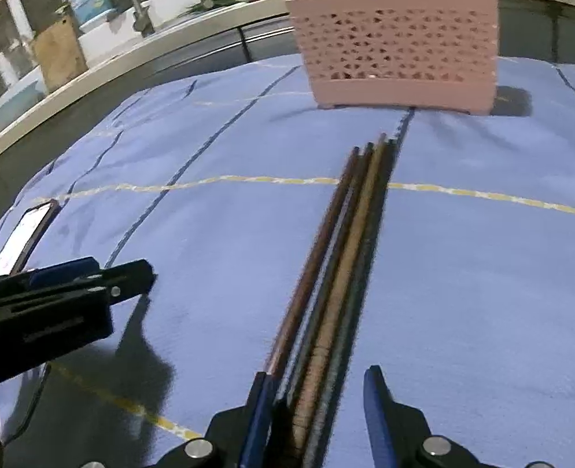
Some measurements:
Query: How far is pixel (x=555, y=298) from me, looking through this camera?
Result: About 11.6cm.
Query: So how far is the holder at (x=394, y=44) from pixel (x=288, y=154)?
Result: About 11.7cm.
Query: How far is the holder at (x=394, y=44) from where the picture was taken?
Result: About 23.1cm.
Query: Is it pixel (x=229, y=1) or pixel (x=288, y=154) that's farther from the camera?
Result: Pixel (x=229, y=1).
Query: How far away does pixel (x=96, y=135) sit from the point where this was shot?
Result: About 47.4cm.
